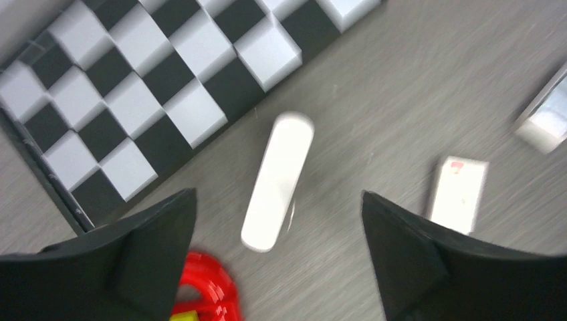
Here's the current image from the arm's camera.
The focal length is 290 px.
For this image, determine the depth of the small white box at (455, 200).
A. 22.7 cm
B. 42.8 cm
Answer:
A.
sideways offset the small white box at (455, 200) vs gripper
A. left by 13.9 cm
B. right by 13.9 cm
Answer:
B.
